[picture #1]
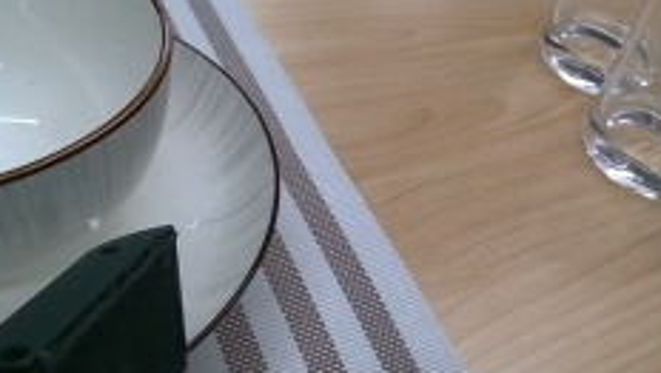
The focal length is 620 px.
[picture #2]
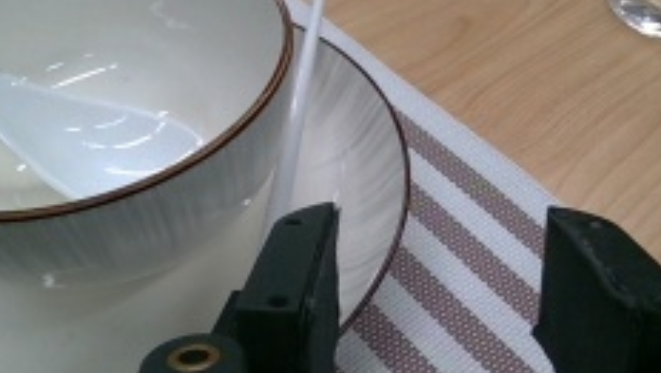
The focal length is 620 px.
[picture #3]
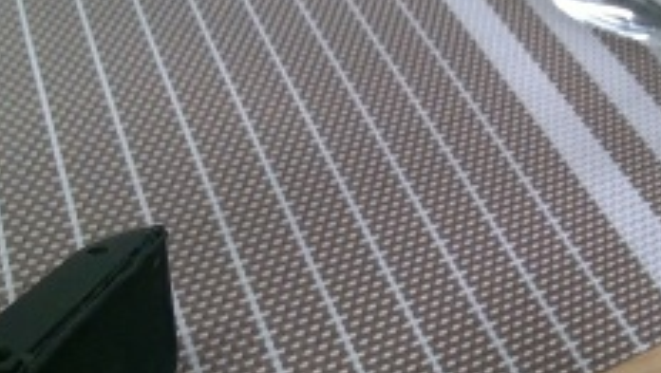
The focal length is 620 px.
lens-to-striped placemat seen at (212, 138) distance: 134 mm
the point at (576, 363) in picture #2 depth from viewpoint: 86 mm
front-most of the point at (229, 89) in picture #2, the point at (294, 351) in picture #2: the point at (294, 351) in picture #2
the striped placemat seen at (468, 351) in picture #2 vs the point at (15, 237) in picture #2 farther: the striped placemat seen at (468, 351) in picture #2
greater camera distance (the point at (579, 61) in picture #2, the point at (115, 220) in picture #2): the point at (579, 61) in picture #2
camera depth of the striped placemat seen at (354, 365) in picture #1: 193 mm
